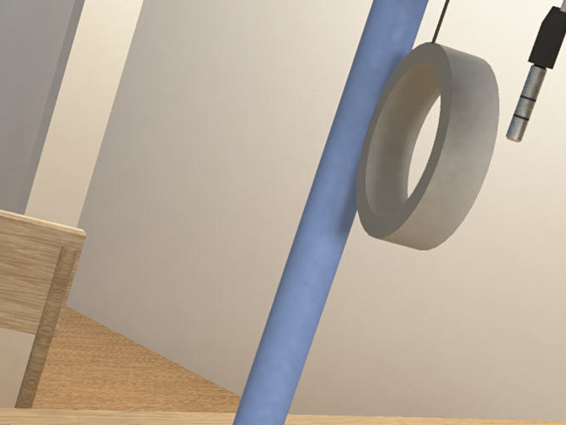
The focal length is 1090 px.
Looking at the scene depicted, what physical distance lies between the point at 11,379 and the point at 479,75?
7.194 ft

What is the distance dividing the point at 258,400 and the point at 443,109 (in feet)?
0.666

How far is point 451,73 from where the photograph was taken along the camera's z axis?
485 mm

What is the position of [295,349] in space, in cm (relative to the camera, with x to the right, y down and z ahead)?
(0.7, 7.4, 58.8)

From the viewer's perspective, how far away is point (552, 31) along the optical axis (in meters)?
0.405

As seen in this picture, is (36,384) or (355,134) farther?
(36,384)

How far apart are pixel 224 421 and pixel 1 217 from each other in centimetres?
85.8

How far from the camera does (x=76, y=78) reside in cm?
235.8

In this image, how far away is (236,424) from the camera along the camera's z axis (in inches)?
23.73

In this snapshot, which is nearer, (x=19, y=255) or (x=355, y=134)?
(x=355, y=134)

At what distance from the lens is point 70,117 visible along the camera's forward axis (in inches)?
93.73

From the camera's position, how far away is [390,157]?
559 mm

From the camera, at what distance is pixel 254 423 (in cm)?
59.5

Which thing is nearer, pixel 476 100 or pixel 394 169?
pixel 476 100

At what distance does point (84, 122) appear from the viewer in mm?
2405

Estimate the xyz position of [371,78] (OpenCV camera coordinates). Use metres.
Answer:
(0.046, -0.069, 0.561)

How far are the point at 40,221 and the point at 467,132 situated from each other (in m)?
1.360
